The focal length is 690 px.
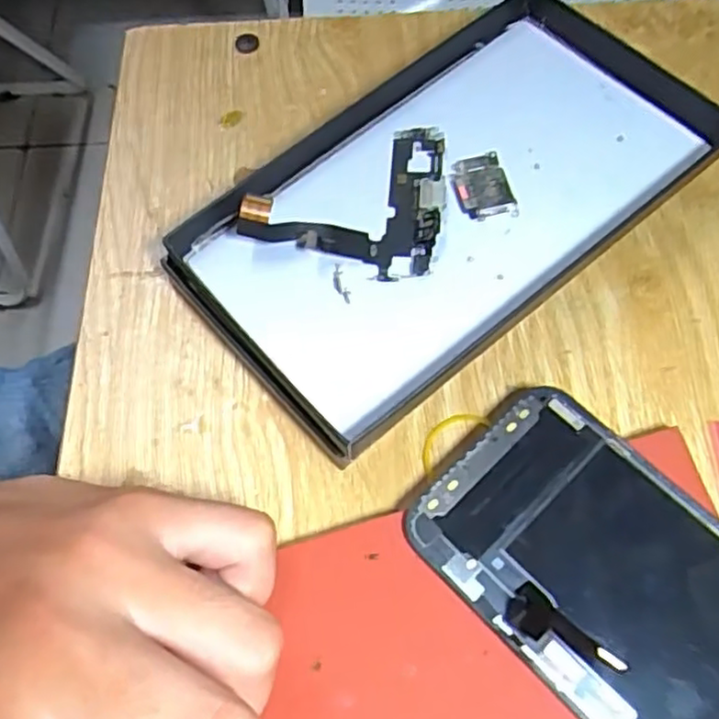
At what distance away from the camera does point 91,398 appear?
0.235 metres

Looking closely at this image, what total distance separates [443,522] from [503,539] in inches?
0.70

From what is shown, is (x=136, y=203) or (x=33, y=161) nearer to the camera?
(x=136, y=203)

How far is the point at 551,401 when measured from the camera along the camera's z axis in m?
0.218

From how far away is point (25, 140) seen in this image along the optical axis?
1262 mm

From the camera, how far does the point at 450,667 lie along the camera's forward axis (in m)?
0.190

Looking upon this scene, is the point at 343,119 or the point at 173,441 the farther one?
the point at 343,119

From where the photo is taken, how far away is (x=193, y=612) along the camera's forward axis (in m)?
0.163

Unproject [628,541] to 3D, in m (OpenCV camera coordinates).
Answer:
(0.077, 0.052, 0.201)

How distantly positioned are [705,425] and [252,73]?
0.224 meters

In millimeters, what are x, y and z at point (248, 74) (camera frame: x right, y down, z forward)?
(-48, -121, 296)

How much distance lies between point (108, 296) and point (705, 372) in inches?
8.23

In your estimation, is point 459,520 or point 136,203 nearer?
point 459,520

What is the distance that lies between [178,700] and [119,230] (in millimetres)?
180

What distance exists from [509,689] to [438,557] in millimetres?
38

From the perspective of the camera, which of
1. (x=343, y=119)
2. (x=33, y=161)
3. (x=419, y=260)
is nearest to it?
(x=419, y=260)

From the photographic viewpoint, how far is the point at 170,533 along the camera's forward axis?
182 millimetres

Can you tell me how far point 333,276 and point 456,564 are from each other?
0.326 feet

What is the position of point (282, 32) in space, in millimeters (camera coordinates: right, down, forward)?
(-34, -143, 305)

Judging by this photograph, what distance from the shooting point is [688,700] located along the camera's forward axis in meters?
0.184

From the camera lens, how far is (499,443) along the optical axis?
0.700 ft

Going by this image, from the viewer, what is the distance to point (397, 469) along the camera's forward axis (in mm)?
222

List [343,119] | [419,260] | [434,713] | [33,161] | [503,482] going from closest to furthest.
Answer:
[434,713] < [503,482] < [419,260] < [343,119] < [33,161]
